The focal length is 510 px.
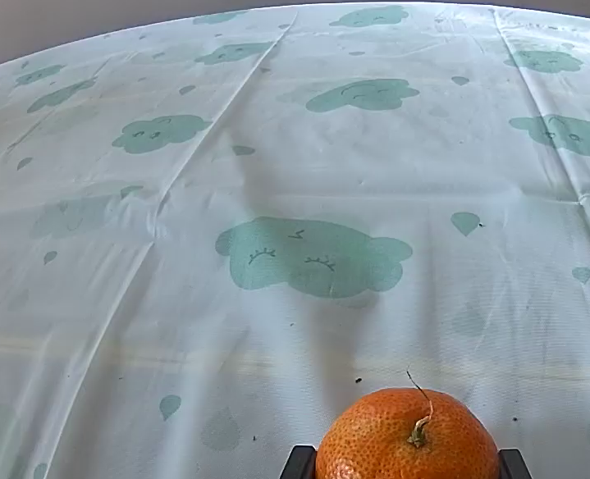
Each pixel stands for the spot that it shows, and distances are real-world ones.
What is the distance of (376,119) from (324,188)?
0.069 meters

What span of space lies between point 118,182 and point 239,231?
9.0 cm

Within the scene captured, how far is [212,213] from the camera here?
0.216 metres

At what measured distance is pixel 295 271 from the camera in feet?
0.593

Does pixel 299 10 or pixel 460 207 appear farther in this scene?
pixel 299 10

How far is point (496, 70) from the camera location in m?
0.309

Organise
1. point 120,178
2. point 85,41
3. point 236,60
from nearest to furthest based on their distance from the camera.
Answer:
point 120,178 < point 236,60 < point 85,41

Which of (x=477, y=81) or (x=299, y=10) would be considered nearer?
(x=477, y=81)

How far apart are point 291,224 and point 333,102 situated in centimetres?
11.5

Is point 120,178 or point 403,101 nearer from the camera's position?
point 120,178

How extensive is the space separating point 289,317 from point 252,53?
0.275m

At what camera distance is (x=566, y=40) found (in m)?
0.365

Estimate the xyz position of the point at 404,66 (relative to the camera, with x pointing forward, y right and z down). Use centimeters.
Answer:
(32.2, 6.8, -11.8)

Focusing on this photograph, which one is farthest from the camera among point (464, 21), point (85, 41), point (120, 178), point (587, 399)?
point (85, 41)

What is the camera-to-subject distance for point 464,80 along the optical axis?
298mm

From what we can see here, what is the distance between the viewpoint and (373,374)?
142 mm

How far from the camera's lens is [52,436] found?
0.142 meters

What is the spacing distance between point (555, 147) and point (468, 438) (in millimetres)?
189

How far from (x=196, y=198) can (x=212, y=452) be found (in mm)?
125

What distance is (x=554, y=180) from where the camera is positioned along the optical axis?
20.7 centimetres

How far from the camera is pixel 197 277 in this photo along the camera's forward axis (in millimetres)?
186

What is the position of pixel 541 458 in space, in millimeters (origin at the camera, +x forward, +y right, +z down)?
(112, 64, 57)

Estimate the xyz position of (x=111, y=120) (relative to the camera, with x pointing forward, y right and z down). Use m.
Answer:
(0.321, -0.126, -0.083)
